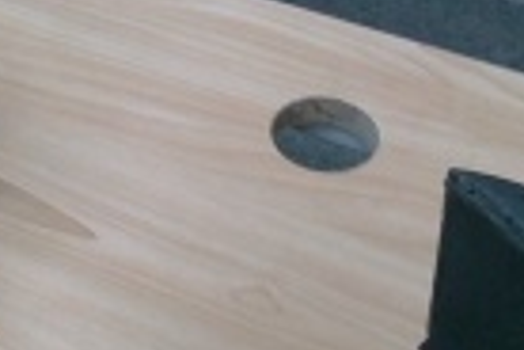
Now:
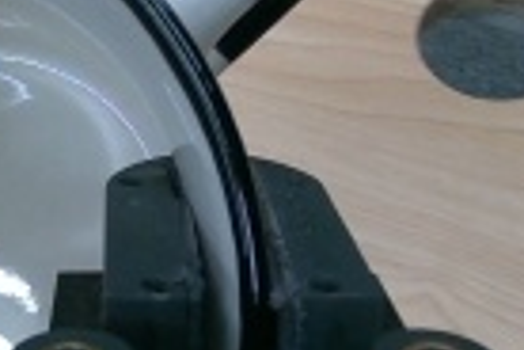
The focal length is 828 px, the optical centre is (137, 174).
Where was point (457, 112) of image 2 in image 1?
[293, 176]
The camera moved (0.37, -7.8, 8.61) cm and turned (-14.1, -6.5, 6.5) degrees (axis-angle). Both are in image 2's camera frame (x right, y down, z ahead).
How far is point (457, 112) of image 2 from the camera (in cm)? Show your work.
In image 1: (293, 176)
Lens distortion: small
Corrected for the turn = (293, 176) rotated by (14.1, 6.5, -6.5) degrees = (387, -59)
Disparity in y = -59 - 112 = -171 px
Pixels from centre = -59 - 174 = -233 px
Depth = (focal length · move down - pixels from centre · move ahead) / disparity = (828 · (-7.8) - (-233) · 8.61) / (-171) = (-6458.4 - (-2006.13)) / (-171) = -4452.27 / (-171) = 26.0 cm
